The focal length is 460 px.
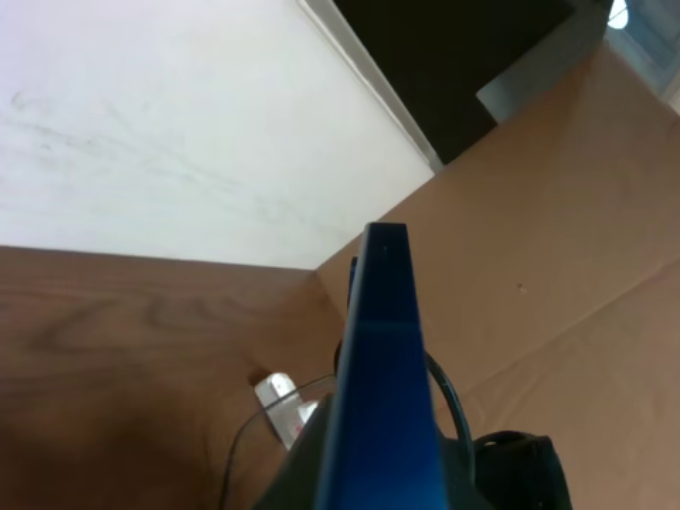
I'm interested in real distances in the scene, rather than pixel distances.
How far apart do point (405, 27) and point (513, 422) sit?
0.713 metres

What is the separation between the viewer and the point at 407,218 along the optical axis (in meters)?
1.005

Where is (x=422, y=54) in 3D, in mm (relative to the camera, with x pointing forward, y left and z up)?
(750, -138, 331)

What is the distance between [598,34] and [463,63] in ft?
0.956

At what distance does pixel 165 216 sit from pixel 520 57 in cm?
78.7

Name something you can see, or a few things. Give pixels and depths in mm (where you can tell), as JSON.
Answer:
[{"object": "brown cardboard sheet", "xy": [598, 255], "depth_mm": 810}, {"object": "phone", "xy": [378, 353]}]

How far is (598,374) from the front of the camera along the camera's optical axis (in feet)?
2.580

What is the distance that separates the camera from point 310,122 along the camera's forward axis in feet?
1.854

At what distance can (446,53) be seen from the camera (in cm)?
80.0

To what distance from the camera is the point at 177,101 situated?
0.419m

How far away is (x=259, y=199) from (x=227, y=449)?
0.326 metres

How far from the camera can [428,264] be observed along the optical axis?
967mm

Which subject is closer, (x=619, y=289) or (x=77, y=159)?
(x=77, y=159)

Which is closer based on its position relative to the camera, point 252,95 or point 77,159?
point 77,159

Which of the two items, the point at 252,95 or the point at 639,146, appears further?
the point at 639,146

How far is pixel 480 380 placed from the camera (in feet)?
2.894

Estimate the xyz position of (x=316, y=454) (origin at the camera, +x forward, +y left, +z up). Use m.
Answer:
(0.067, 0.003, -0.029)

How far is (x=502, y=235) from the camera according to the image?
0.899m
